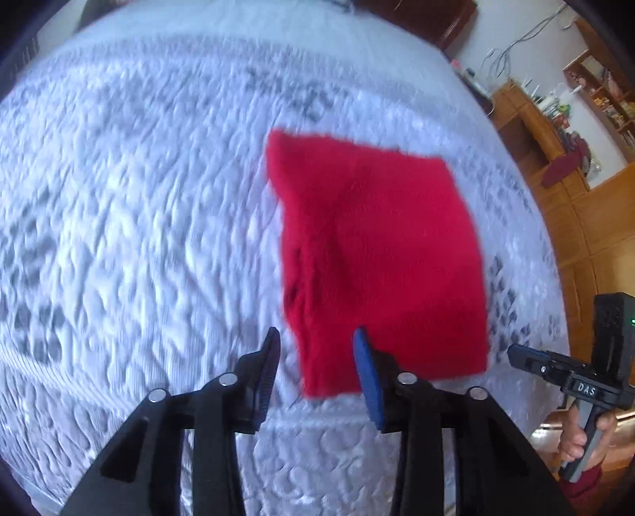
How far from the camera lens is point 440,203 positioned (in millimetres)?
240

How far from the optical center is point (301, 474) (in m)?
0.143

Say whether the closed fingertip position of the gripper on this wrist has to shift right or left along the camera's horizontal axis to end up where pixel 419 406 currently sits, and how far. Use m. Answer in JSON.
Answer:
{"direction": "right", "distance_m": 0.032}

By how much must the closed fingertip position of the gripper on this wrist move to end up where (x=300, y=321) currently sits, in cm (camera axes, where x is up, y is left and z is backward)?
(-0.3, 1.2, -4.5)

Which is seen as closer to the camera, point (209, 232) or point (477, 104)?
point (209, 232)

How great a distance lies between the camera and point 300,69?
343mm

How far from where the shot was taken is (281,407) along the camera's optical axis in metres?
0.161

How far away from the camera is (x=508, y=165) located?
52.6 cm

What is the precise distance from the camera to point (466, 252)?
222mm

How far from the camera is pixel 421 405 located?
0.206ft

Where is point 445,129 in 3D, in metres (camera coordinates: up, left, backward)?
(0.308, -0.282, -0.416)

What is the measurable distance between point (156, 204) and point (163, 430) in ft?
0.645

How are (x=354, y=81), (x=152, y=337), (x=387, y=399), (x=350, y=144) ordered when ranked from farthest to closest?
1. (x=354, y=81)
2. (x=350, y=144)
3. (x=152, y=337)
4. (x=387, y=399)

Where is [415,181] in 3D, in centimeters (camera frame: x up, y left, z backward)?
(10.3, -11.5, -25.3)

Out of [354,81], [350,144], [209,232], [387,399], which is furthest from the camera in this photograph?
[354,81]

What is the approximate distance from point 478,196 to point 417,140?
5.86 inches

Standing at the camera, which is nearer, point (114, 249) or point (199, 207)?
point (114, 249)

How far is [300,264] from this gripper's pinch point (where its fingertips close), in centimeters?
5.9

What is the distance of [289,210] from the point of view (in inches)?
7.04

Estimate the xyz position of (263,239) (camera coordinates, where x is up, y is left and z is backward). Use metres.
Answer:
(0.027, 0.047, -0.212)

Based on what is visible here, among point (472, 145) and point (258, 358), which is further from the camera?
point (472, 145)

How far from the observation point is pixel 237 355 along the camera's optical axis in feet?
0.547

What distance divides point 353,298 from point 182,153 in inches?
8.98

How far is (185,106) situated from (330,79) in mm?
274

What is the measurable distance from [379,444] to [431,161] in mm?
353

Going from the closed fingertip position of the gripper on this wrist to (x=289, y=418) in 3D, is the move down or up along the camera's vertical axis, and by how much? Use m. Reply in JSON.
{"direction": "down", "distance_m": 0.077}

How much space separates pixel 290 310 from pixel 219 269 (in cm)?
6.6
